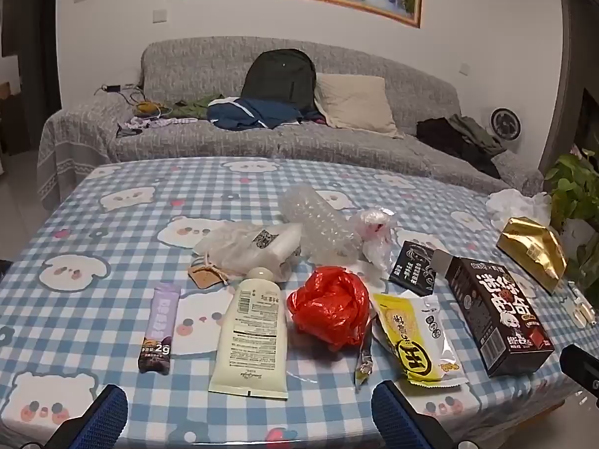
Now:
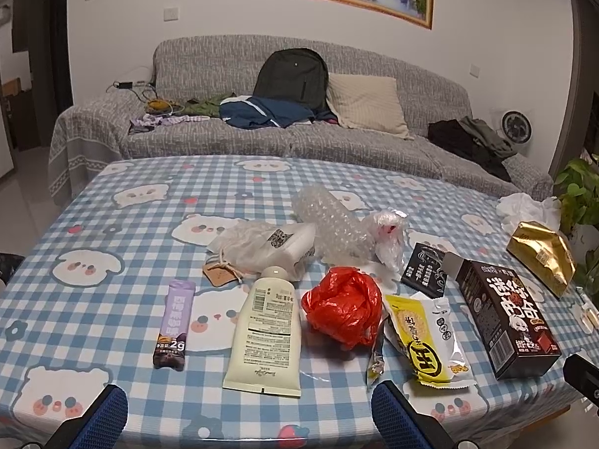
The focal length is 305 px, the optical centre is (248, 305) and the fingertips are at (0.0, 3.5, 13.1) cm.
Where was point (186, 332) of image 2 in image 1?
[171, 335]
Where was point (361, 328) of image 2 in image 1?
[348, 328]
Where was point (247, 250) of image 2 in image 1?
[233, 251]
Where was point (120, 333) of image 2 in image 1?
[106, 337]
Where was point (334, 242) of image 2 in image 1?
[321, 241]
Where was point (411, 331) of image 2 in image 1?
[400, 330]
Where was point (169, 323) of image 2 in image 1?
[155, 326]
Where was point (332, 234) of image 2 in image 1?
[319, 234]
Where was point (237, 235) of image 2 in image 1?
[223, 236]
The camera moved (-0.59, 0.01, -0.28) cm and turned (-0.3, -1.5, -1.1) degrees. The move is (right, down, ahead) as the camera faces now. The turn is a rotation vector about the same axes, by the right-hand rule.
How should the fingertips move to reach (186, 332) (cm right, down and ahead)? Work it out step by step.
Same point in image 1: (171, 335)
Lens distortion: small
Without the rotation = (171, 335) rotated by (0.3, 1.5, 1.1) degrees = (179, 332)
Parallax in x = 179 - 186 = -7 px, too small to triangulate
Depth ≈ 26.7 cm
Right of the camera = (x - centre x) × depth / focal length = (186 - 248) × 26.7 / 305 = -5.4 cm
Down from the camera = (y - centre y) × depth / focal length = (332 - 305) × 26.7 / 305 = 2.4 cm
Offset = (right, down, depth) - fingertips = (-5.4, 2.4, 26.7) - (0.0, 3.5, 13.1) = (-5.4, -1.1, 13.6) cm
Between the fingers? no
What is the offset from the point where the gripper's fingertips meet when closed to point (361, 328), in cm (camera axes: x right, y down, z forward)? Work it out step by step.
Same point in image 1: (348, 328)
Lens distortion: small
Without the rotation = (348, 328) rotated by (0.3, 1.5, 1.1) degrees = (356, 329)
Parallax in x = 356 - 361 = -5 px, too small to triangulate
Depth ≈ 23.8 cm
Right of the camera ≈ 9.4 cm
Down from the camera ≈ 1.9 cm
Offset = (right, down, depth) - fingertips = (9.4, 1.9, 23.8) - (0.0, 3.5, 13.1) = (9.4, -1.6, 10.7) cm
Between the fingers? no
